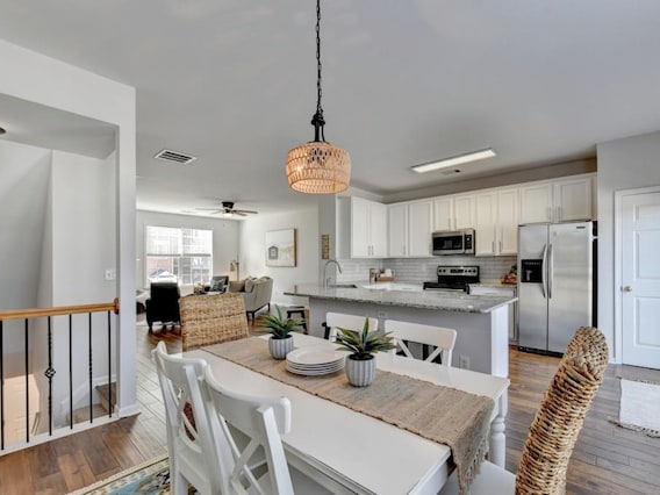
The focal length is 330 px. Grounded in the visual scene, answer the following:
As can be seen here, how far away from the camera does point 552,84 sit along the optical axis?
8.43 ft

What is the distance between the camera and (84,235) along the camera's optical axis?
3842mm

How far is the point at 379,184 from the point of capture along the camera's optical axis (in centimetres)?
585

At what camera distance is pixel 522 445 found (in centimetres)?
221

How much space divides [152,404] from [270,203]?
17.7 ft

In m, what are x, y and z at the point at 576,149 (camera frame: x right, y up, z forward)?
(3.10, 1.23, 4.05)

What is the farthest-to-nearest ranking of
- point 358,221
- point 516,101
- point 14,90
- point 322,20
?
point 358,221
point 516,101
point 14,90
point 322,20

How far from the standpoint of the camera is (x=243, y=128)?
11.6ft

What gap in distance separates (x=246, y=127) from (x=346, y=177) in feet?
6.51

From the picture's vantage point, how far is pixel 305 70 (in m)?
2.45

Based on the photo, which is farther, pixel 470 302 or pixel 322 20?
pixel 470 302

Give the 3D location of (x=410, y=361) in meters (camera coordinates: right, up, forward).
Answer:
(0.43, -0.60, 1.74)

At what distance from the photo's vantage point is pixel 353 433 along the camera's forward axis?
105 centimetres

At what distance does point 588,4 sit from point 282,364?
2.55 meters

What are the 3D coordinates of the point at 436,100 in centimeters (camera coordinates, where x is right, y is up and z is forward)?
(93, 128, 286)

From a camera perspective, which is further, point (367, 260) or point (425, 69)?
point (367, 260)

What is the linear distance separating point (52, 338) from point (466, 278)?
5.52 meters

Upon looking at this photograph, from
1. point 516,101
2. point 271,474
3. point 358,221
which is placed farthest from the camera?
point 358,221

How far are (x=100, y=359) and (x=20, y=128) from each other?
2.49 meters

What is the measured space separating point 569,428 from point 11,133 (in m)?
4.41

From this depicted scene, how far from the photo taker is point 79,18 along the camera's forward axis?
199cm

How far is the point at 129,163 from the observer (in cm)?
282

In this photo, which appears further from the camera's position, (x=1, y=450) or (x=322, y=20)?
(x=1, y=450)
